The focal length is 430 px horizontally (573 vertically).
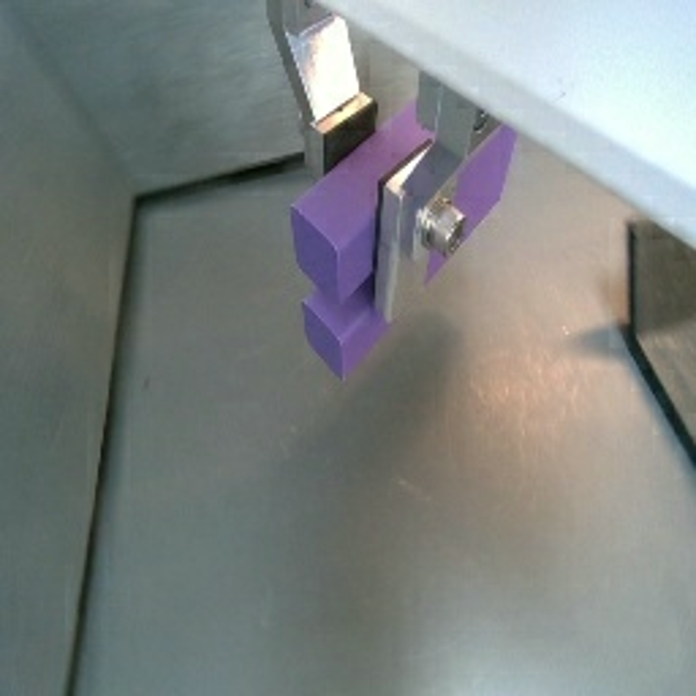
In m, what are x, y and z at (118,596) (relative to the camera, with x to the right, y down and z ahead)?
(-0.089, 0.074, 0.170)

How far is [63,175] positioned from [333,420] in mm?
184

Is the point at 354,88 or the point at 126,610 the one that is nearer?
the point at 354,88

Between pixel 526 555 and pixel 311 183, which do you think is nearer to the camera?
pixel 526 555

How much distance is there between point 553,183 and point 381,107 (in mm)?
112

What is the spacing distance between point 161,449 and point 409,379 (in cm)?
11.9

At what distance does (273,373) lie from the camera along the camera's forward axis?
211mm

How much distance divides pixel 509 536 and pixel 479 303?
0.091 metres

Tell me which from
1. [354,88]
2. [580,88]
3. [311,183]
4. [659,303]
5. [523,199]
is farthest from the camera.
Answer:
[311,183]

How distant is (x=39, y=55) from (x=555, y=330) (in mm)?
320

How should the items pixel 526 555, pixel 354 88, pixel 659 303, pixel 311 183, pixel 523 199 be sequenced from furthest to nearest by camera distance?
pixel 311 183
pixel 523 199
pixel 659 303
pixel 526 555
pixel 354 88

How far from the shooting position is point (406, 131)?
0.147 m

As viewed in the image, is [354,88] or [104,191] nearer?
[354,88]

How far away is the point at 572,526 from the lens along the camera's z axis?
167 millimetres

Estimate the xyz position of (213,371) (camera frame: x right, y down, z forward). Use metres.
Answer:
(-0.064, 0.008, 0.215)

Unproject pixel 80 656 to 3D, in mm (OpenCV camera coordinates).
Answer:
(-99, 88, 161)

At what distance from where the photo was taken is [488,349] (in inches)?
8.14

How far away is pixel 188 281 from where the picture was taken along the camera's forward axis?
0.804 feet

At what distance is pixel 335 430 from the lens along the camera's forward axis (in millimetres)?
195

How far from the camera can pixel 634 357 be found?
198mm

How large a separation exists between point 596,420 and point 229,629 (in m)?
0.167

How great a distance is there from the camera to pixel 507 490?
175mm

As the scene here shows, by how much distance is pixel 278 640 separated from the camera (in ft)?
0.518
